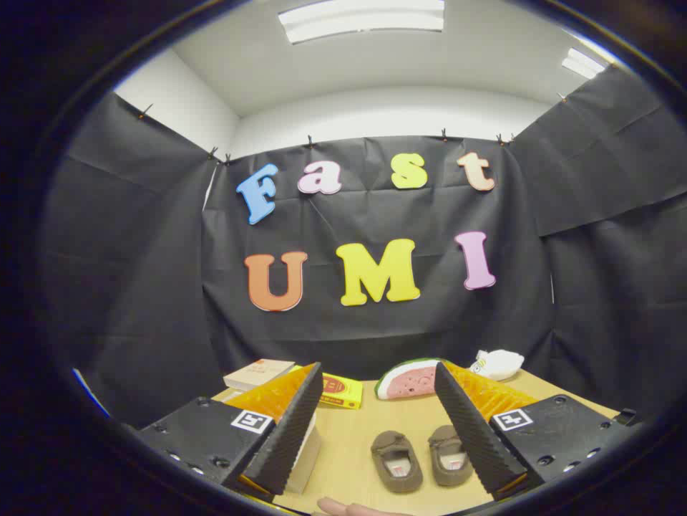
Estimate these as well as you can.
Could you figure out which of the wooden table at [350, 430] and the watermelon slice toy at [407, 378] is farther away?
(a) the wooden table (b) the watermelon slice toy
(b) the watermelon slice toy
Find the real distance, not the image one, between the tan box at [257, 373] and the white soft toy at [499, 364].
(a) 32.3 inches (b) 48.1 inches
(a) 32.3 inches
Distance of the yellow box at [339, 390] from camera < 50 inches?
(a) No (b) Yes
(b) Yes
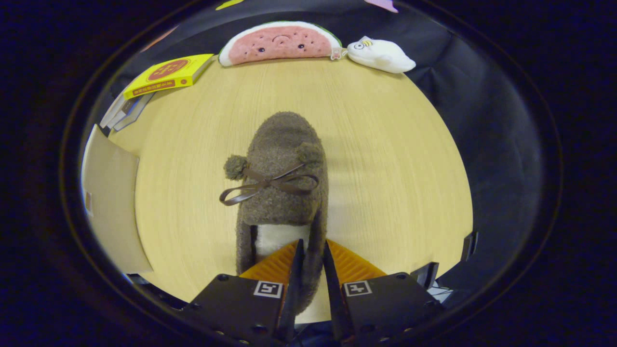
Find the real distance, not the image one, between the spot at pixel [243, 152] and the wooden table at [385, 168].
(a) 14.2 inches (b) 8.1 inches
(b) 8.1 inches
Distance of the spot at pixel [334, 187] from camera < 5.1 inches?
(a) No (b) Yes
(a) No
